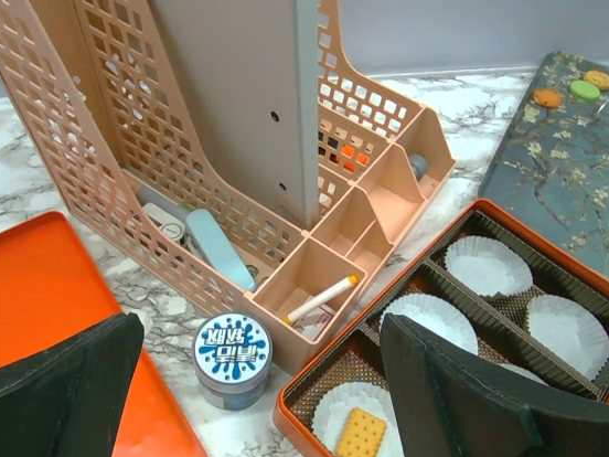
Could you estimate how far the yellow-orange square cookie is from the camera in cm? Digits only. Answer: 37
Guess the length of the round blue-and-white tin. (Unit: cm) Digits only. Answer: 8
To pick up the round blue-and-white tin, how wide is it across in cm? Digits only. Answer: 6
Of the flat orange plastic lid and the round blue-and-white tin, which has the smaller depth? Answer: round blue-and-white tin
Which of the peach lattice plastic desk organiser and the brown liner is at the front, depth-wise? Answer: peach lattice plastic desk organiser
